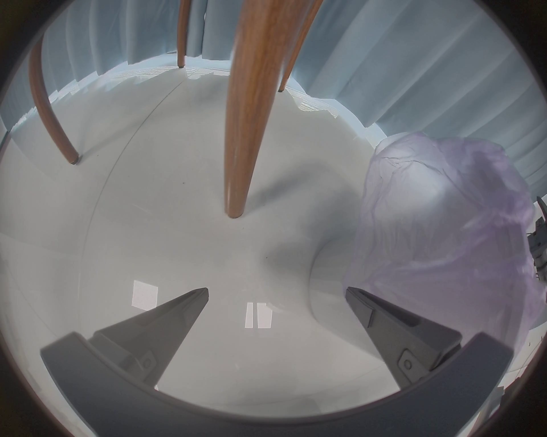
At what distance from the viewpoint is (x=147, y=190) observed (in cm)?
18.4

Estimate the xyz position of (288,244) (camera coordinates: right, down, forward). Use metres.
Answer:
(0.023, 0.041, 0.231)

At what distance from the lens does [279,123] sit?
12.11 inches

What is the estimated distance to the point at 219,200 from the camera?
0.217 m

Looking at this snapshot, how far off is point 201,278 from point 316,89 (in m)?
0.543

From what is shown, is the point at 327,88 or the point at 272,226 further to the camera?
the point at 327,88

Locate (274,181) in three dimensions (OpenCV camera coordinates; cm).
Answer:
(0.1, -6.7, 25.7)

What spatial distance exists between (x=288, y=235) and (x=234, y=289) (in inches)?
4.55

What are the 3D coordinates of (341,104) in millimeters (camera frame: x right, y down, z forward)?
(242, -410, 416)

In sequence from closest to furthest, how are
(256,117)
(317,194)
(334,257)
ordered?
(256,117), (334,257), (317,194)

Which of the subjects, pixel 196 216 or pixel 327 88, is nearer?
pixel 196 216

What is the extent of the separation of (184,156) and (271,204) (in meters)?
0.173

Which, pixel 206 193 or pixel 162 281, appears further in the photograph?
pixel 206 193

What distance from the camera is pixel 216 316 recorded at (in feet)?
0.543

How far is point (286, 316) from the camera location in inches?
7.63

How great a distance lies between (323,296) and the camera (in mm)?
219

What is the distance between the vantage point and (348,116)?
1.411 feet

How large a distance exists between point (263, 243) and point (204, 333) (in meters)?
0.153

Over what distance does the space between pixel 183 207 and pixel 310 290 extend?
0.772ft

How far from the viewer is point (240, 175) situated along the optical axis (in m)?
0.123

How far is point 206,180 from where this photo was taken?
0.720 ft

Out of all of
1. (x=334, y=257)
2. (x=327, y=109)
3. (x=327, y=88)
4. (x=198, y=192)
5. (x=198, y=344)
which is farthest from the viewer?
(x=327, y=109)

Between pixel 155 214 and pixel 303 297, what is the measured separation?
0.847 ft
